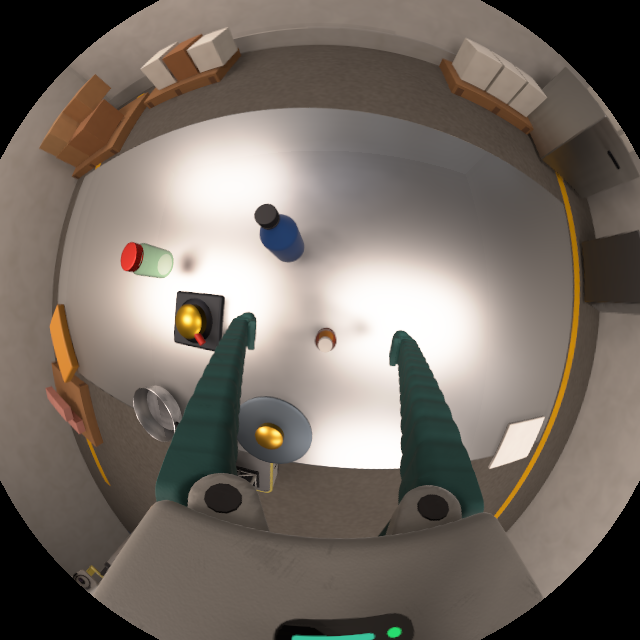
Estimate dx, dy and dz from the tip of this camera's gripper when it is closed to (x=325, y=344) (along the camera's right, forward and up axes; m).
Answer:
(0.003, 0.047, -0.015)

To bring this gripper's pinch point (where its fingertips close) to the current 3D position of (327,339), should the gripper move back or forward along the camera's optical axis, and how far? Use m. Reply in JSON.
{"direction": "forward", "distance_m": 0.046}

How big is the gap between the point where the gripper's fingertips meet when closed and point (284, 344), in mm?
171

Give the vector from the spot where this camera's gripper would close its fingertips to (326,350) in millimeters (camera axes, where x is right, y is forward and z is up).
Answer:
(5, 48, -25)

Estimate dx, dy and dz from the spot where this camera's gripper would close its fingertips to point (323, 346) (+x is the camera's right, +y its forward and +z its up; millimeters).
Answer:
(0, 47, -19)

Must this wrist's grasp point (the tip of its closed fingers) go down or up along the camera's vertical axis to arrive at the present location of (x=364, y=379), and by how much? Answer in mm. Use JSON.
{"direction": "down", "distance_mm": 104}

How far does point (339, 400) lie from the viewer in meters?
0.454

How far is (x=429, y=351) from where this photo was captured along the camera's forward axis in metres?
0.438

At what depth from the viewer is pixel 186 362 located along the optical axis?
465mm

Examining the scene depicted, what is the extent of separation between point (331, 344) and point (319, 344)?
0.020m

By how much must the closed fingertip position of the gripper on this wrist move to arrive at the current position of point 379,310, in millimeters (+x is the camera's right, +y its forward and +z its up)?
(118, 135, 44)

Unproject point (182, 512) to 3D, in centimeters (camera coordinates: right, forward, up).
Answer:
(-2.6, 2.3, -3.6)

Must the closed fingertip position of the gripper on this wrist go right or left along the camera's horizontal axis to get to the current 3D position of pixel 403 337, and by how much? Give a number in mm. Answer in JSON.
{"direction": "right", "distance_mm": 106}

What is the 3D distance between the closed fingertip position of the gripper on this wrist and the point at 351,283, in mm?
177

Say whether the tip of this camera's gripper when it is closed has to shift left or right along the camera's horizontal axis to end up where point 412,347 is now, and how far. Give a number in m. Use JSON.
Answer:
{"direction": "right", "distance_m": 0.099}

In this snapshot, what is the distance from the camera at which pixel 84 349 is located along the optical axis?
0.492 metres

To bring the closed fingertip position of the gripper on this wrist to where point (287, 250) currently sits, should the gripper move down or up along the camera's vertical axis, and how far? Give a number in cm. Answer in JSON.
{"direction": "up", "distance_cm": 14.1}

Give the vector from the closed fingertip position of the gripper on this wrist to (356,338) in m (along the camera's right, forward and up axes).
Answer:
(0.070, 0.141, -0.014)

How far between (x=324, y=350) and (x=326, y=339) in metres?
0.019

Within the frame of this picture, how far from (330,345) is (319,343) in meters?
0.018
